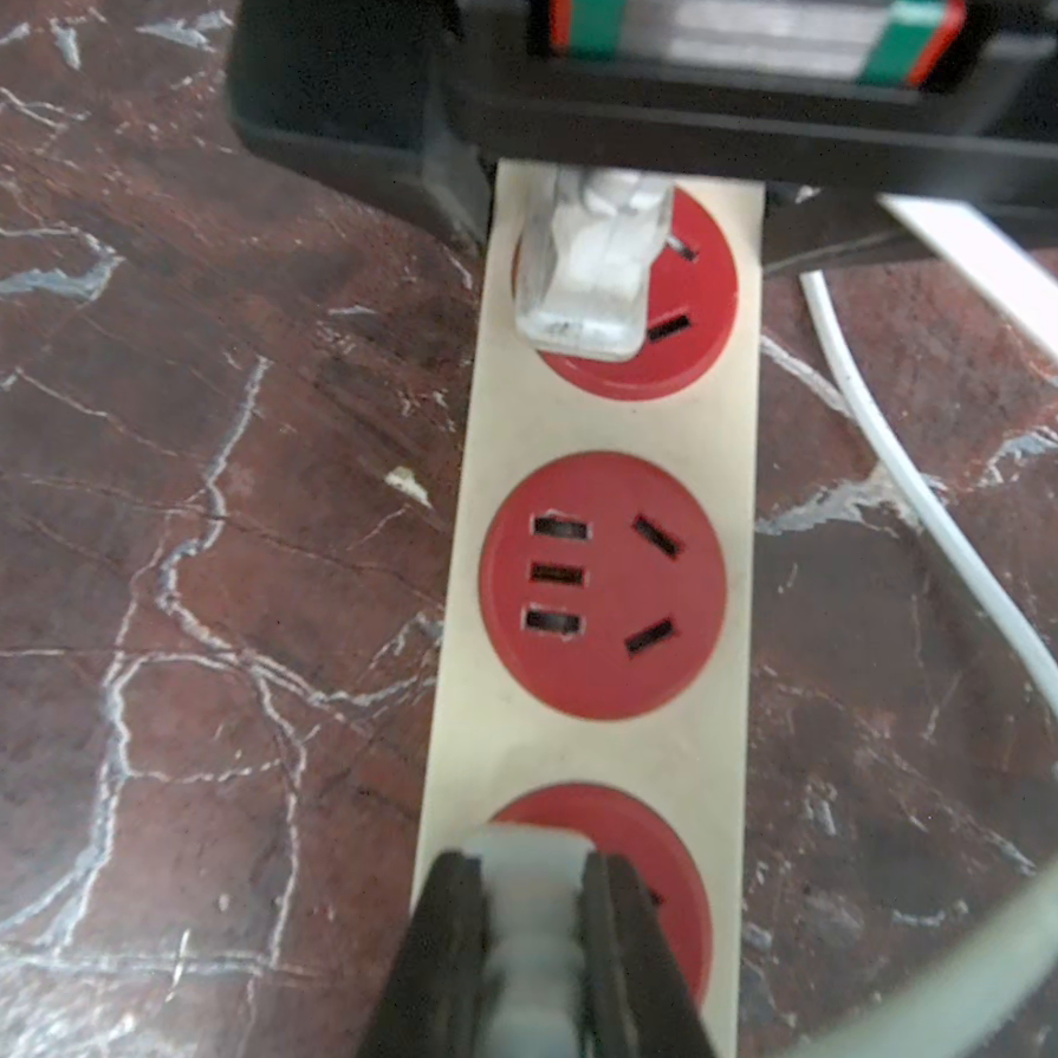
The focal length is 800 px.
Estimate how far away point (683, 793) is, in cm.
11.5
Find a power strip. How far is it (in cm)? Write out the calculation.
Location: (513, 748)
Edges: (447, 605), (750, 618)
Size in pixels = √((750 − 447)² + (618 − 605)²) = 303 px
Actual size ≈ 4.6 cm
Depth = focal length × actual size ÷ size in pixels = 800 × 4.6 ÷ 303 = 12.1 cm
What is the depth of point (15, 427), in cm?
13.8
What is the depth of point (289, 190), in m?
0.156
